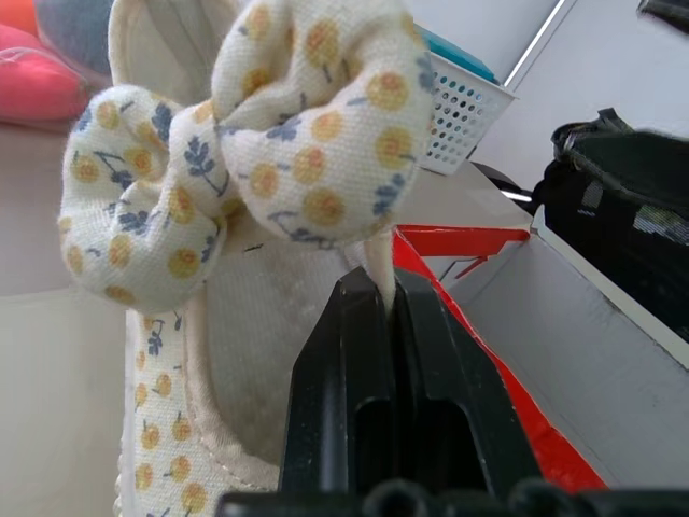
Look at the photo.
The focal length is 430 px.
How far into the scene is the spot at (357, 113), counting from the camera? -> Depth: 5.5 centimetres.
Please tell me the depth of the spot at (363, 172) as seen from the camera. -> Close to 5.6 centimetres.
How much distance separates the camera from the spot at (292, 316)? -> Depth: 12.2 centimetres.
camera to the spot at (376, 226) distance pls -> Maybe 6.0 centimetres.
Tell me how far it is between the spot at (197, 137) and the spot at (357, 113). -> That's roughly 2.5 centimetres.
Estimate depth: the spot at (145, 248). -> Somewhere near 6.6 centimetres.
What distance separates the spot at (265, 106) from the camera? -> Somewhere near 6.1 centimetres.
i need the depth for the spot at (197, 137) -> Close to 6.4 centimetres.
